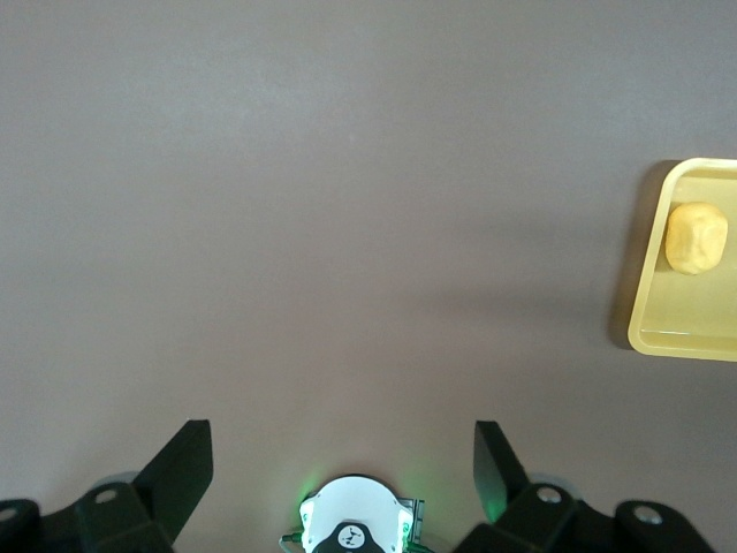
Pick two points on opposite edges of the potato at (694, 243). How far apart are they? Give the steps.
Physical span ≈ 9.1 cm
Edges: (689, 275), (701, 202)
Span in pixels = sqrt((701 - 689)^2 + (275 - 202)^2) = 74 px
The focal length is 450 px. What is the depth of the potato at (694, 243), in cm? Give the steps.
Depth = focal length * physical span / span in pixels = 450 * 9.1 / 74 = 55.3 cm
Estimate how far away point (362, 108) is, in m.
0.568
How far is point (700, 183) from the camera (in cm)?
55.8
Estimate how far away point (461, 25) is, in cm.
53.3
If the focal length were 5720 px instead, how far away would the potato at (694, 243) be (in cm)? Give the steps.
Depth = focal length * physical span / span in pixels = 5720 * 9.1 / 74 = 703.4 cm
